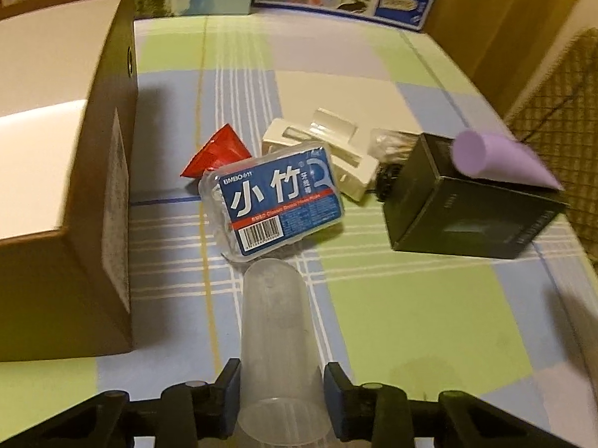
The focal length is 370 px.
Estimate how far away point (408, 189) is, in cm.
23.9
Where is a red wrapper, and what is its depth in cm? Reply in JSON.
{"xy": [224, 147], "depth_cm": 24.6}
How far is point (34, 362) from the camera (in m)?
0.181
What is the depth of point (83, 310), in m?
0.140
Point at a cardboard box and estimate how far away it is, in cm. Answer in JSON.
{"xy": [435, 208], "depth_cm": 22.3}
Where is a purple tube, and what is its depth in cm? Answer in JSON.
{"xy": [490, 156], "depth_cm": 17.6}
